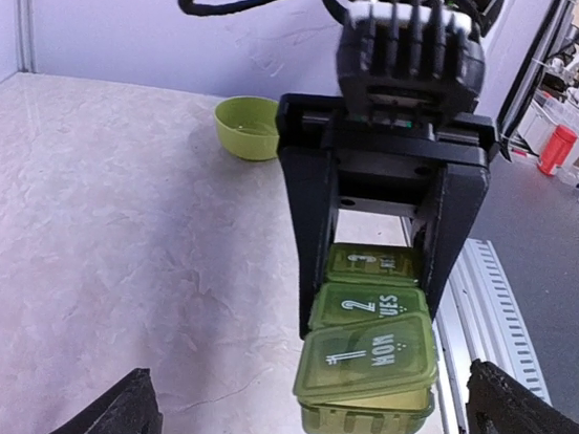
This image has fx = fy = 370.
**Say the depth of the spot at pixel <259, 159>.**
461 mm

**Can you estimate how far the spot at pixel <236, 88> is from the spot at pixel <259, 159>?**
276 mm

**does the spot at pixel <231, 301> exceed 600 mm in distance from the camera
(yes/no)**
no

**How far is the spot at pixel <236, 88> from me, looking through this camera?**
669 mm

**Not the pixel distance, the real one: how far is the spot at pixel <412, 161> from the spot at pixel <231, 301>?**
217 mm

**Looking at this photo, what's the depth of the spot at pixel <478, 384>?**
86 mm

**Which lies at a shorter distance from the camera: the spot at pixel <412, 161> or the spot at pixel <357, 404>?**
the spot at pixel <357, 404>

